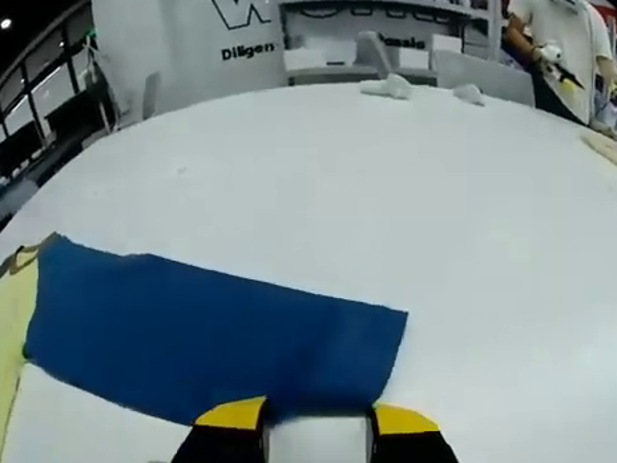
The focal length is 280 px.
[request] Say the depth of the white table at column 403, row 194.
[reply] 25.0cm
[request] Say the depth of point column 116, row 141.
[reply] 70.0cm
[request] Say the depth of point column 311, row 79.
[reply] 194.3cm
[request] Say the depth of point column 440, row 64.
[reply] 77.3cm
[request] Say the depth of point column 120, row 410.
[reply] 11.2cm
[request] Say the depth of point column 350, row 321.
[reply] 14.6cm
